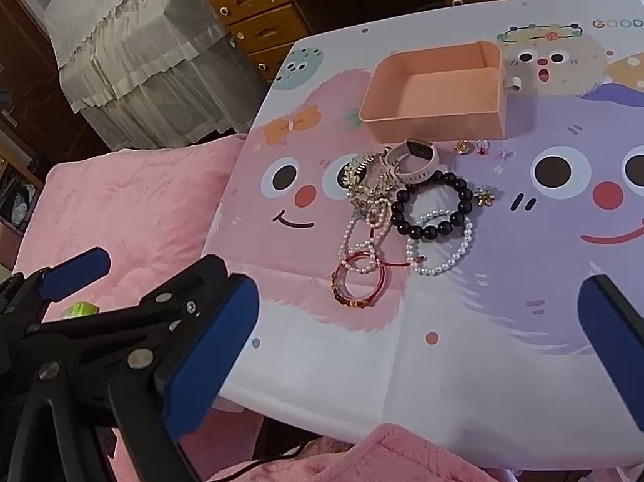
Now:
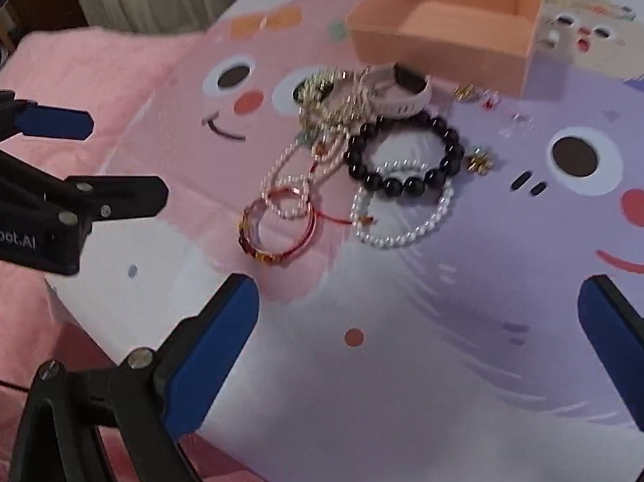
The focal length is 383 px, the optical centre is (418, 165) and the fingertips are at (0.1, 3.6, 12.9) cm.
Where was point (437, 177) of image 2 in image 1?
[458, 217]
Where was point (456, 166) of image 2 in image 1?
[469, 205]
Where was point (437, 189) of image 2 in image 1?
[460, 225]
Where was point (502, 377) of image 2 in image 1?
[535, 337]
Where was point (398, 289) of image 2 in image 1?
[452, 298]
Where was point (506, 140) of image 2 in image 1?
[500, 175]
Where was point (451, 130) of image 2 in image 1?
[460, 180]
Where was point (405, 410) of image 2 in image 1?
[477, 376]
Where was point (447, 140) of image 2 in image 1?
[459, 188]
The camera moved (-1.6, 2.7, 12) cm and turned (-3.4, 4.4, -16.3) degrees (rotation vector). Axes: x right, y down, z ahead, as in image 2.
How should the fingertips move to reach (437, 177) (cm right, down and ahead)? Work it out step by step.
Same point in image 1: (458, 217)
Lens distortion: small
With the camera's turn undone = (458, 217) rotated by (3.4, -4.4, 16.3) degrees = (416, 199)
Parallax in y = 199 - 177 = 22 px
Pixels from centre = 199 - 165 = 34 px
Depth = (focal length * move down - pixels from centre * move ahead) / parallax = (383 * 2.7 - 34 * 12) / 22 = (1034.1 - 408) / 22 = 626.1 / 22 = 28.5 cm
Right of the camera = (x - centre x) * depth / focal length = (437 - 418) * 28.5 / 383 = 1.4 cm
Down from the camera = (y - centre y) * depth / focal length = (177 - 165) * 28.5 / 383 = 0.9 cm
From the fingertips = (right, down, depth) - fingertips = (1.4, 0.9, 28.5) - (0.1, 3.6, 12.9) = (1.3, -2.7, 15.6) cm
Between the fingers? no
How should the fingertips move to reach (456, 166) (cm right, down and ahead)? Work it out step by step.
Same point in image 1: (469, 205)
Lens distortion: small
With the camera's turn undone = (469, 205) rotated by (3.4, -4.4, 16.3) degrees = (430, 191)
Parallax in x = 430 - 456 = -26 px
Pixels from centre = 430 - 418 = 12 px
Depth = (focal length * move right - pixels from centre * move ahead) / parallax = (383 * (-1.6) - 12 * 12) / (-26) = (-612.8 - 144) / (-26) = -756.8 / (-26) = 29.1 cm
Right of the camera = (x - centre x) * depth / focal length = (456 - 418) * 29.1 / 383 = 2.9 cm
Down from the camera = (y - centre y) * depth / focal length = (166 - 165) * 29.1 / 383 = 0.1 cm
From the fingertips = (right, down, depth) - fingertips = (2.9, 0.1, 29.1) - (0.1, 3.6, 12.9) = (2.8, -3.5, 16.2) cm
Between the fingers? no
